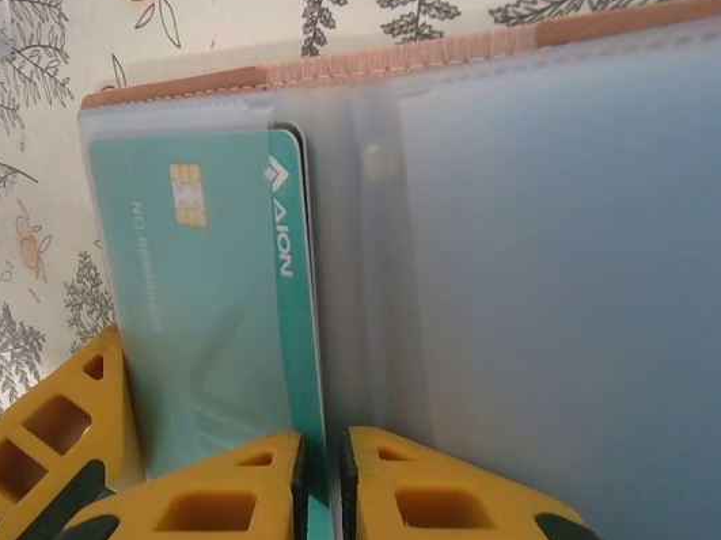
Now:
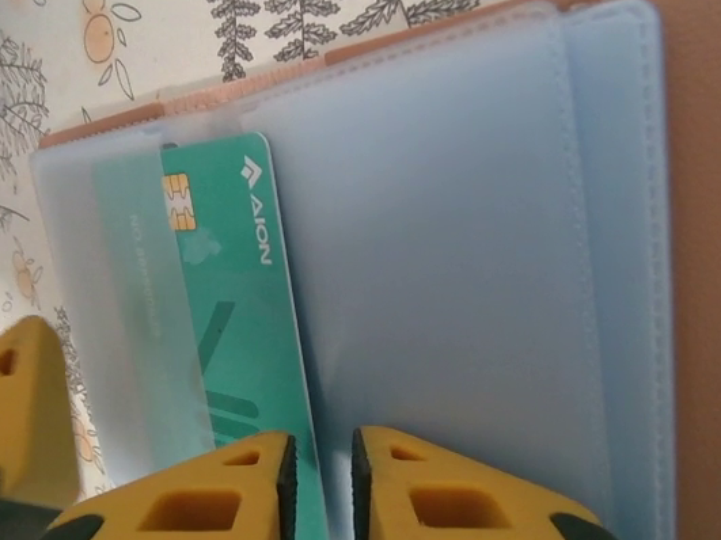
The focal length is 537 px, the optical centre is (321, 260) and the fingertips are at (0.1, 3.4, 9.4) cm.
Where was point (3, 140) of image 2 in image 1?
[9, 88]
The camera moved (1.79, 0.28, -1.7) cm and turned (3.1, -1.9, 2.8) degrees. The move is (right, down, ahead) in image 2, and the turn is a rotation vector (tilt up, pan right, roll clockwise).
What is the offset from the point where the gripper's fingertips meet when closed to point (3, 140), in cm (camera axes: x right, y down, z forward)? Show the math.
Same point in image 1: (9, 88)
Lens distortion: small
With the camera's turn undone = (9, 88) rotated by (-3.1, 1.9, -2.8) degrees = (30, 137)
Disparity in x = 30 − 3 = 27 px
Pixels from centre = 30 − 321 = -291 px
Depth = (focal length × move right − pixels from centre × move ahead) / disparity = (537 × 1.79 − (-291) × (-1.7)) / 27 = (961.23 − 494.7) / 27 = 466.53 / 27 = 17.3 cm
Right of the camera ≈ -10.4 cm
Down from the camera ≈ -3.9 cm
From the fingertips = (right, down, depth) − fingertips = (-10.4, -3.9, 17.3) − (0.1, 3.4, 9.4) = (-10.5, -7.3, 7.9) cm
Between the fingers? no
